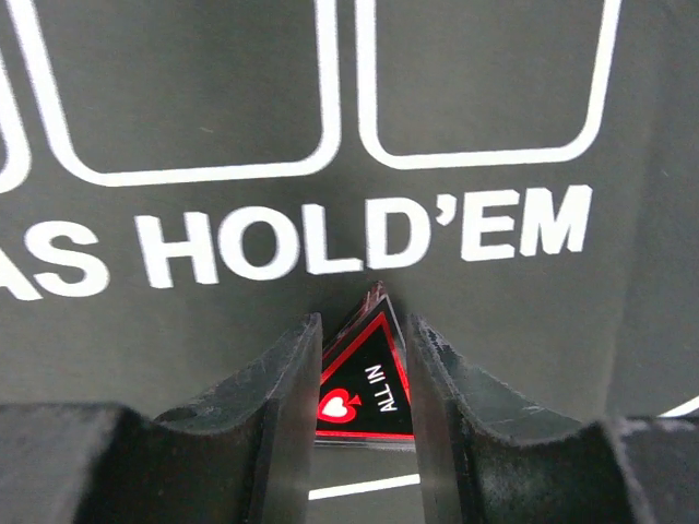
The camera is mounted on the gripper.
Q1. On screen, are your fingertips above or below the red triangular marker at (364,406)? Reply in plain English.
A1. The fingertips appear above the red triangular marker at (364,406) in the photo.

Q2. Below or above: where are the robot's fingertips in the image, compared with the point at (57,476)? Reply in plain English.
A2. The robot's fingertips appear above the point at (57,476) in the image.

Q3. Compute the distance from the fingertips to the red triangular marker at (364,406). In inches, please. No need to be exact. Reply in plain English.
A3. I'd put it at 1 inch.

